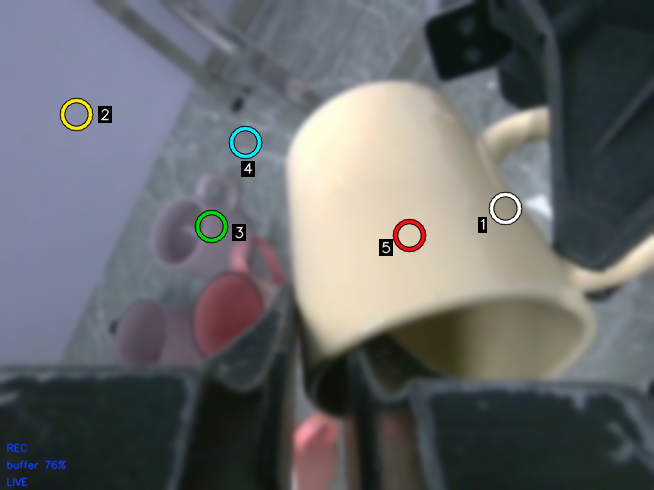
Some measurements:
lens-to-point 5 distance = 101 mm
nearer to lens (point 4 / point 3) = point 3
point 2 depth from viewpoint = 554 mm
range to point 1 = 108 mm
